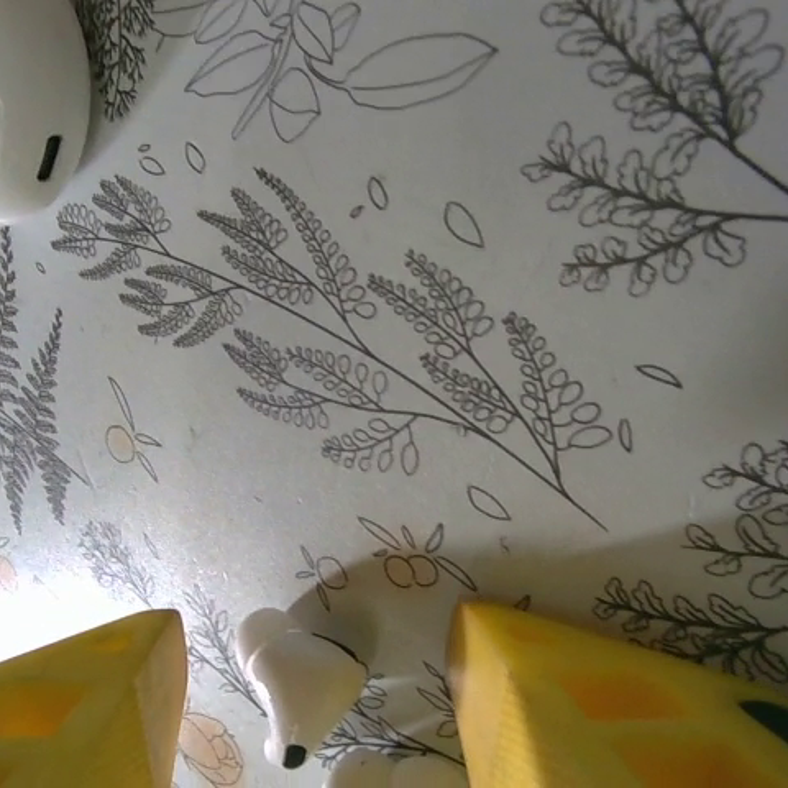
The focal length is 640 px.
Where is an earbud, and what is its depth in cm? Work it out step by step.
Pixel: (306, 680)
Opposite edges: (237, 646), (334, 727)
Apparent size = sqrt((334 - 237)**2 + (727 - 646)**2) = 126 px
Physical size ~ 1.9 cm
Depth = focal length * physical size / apparent size = 640 * 1.9 / 126 = 9.7 cm
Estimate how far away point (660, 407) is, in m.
0.073
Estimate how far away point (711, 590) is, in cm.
7.3
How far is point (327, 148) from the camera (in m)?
0.090
